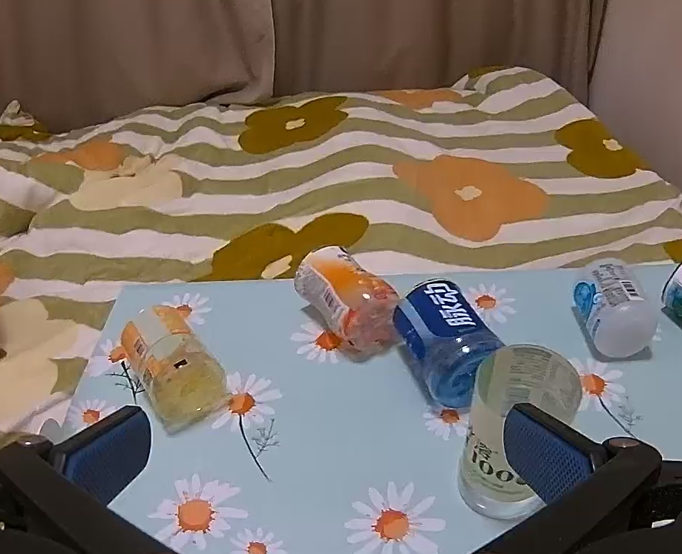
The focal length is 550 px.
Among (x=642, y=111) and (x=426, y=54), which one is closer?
(x=642, y=111)

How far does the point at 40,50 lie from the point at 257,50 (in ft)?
2.237

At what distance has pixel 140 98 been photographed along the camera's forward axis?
1.430 m

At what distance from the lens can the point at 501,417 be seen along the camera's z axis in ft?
0.897

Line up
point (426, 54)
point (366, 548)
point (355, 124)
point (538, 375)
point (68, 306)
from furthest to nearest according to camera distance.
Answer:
point (426, 54) > point (355, 124) > point (68, 306) > point (366, 548) > point (538, 375)

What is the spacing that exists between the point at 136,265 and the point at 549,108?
101.7cm

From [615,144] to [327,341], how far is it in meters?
0.953

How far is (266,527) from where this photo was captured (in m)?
0.329

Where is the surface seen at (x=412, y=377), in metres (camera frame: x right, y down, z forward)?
(0.056, 0.079, 0.429)

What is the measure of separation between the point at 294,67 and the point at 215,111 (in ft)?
0.936

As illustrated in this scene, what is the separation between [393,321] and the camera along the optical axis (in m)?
0.437

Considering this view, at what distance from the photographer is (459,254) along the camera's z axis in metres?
0.846

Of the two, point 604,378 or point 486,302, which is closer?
point 604,378

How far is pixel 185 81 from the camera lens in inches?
55.11

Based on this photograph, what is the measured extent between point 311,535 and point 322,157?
2.822 feet

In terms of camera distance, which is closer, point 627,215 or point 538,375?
point 538,375

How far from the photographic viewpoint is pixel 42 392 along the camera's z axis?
646 millimetres

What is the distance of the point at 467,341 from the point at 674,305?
0.244m

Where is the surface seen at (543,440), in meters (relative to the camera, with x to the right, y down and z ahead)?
(0.048, 0.038, 0.120)

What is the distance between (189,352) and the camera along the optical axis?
0.382 metres

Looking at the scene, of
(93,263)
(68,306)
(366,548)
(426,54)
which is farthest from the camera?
(426,54)

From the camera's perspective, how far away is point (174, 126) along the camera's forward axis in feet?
4.269

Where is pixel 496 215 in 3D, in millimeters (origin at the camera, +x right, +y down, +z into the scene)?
(274, -109, 943)
